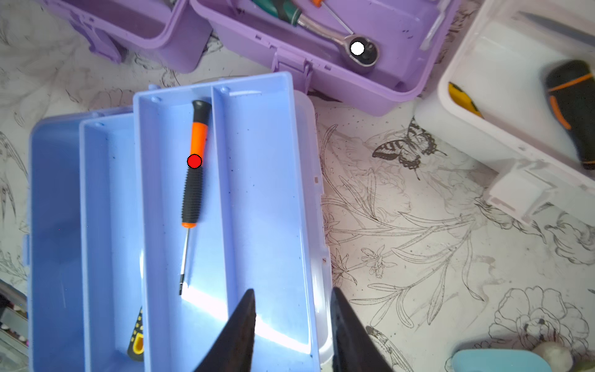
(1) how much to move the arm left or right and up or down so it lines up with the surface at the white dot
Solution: Right by 7.9 centimetres, then up by 11.1 centimetres.
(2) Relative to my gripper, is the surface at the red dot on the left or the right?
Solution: Left.
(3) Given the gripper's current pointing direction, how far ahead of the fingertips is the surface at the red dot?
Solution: 9.3 centimetres.
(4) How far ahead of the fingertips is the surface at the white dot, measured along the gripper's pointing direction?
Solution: 24.4 centimetres.
